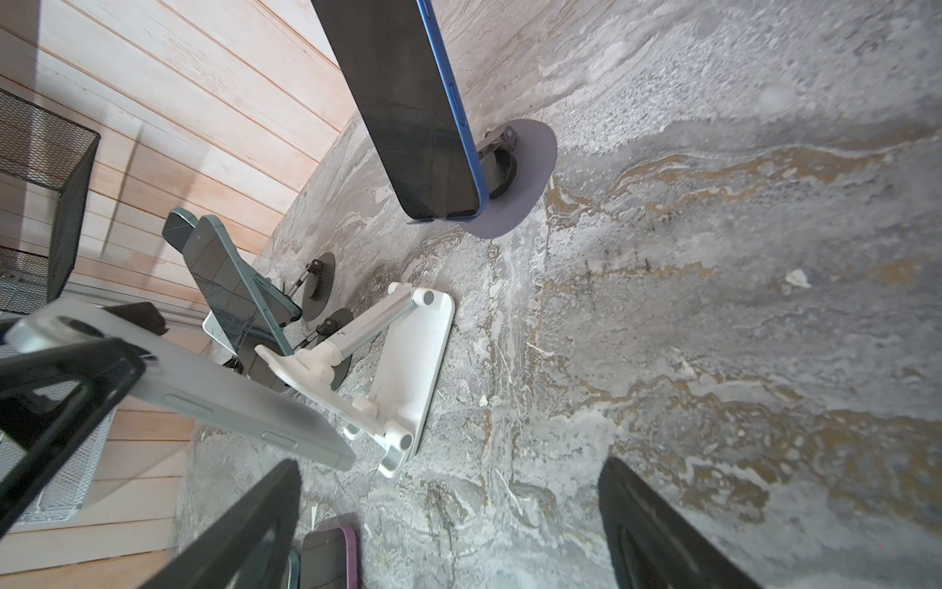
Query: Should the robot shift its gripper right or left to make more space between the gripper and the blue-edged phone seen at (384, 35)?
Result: right
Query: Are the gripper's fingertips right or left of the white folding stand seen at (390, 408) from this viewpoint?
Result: right
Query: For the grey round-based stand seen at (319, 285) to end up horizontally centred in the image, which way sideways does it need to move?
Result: right
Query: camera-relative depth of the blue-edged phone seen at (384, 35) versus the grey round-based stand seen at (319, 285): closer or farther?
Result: closer
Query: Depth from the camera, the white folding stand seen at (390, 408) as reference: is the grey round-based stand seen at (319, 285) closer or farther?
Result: farther
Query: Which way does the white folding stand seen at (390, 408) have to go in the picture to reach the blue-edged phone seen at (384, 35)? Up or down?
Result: up
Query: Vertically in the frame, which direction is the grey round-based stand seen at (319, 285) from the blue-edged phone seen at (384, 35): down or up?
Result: down
